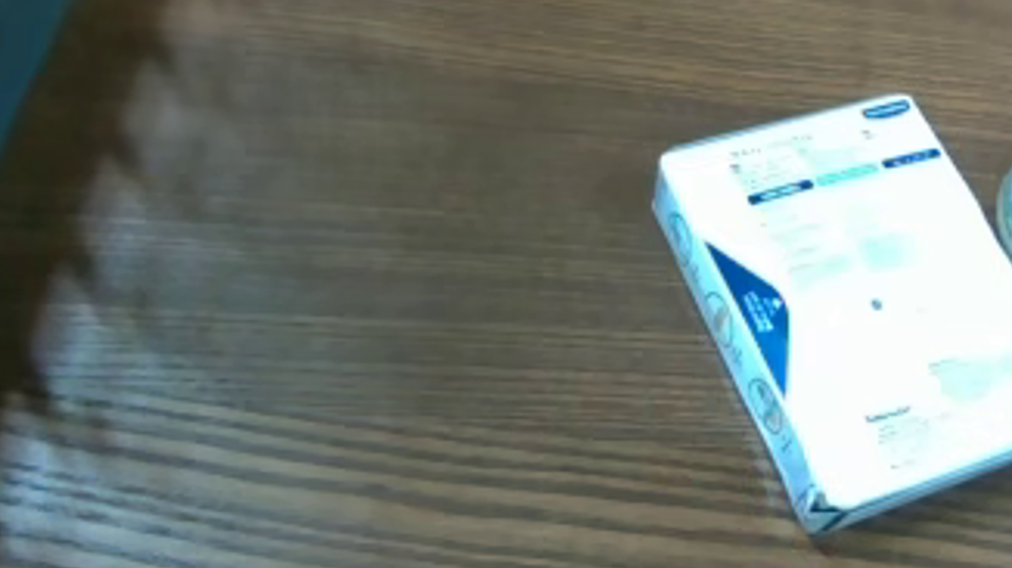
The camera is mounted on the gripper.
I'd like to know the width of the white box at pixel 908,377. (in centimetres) Somewhere near 8.1 centimetres.
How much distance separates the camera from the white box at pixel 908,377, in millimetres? 253 millimetres or so.
